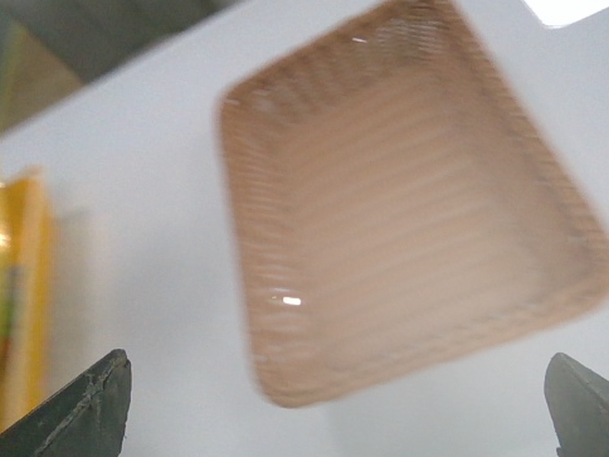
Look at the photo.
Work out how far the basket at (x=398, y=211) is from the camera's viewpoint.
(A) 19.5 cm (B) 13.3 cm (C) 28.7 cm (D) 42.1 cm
(D) 42.1 cm
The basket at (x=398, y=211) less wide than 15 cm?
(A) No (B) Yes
(A) No
